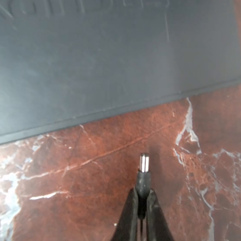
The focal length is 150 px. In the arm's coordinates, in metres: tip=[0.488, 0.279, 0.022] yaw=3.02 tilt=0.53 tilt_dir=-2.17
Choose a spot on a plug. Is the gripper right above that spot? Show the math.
Plug: pixel (144, 166)
Where the gripper would land: (138, 195)
Gap right in the picture ≈ 0.001 m
Gap up in the picture ≈ 0.019 m
Picture right, in the arm's axes = (cos(yaw), sin(yaw)) = (cos(3.02), sin(3.02)) = (-0.993, 0.121)
Picture up, in the arm's axes = (-sin(yaw), cos(yaw)) = (-0.121, -0.993)
Move = gap right · picture right + gap up · picture up = 0.001 · (-0.993, 0.121) + 0.019 · (-0.121, -0.993) = (-0.003, -0.019) m
New position = tip + move = (0.488, 0.279) + (-0.003, -0.019) = (0.485, 0.260) m
Distance to move = √((-0.003)² + (-0.019)²) = 0.019 m
Lined up (within 0.02 m)? 0.019 < 0.02, so yes
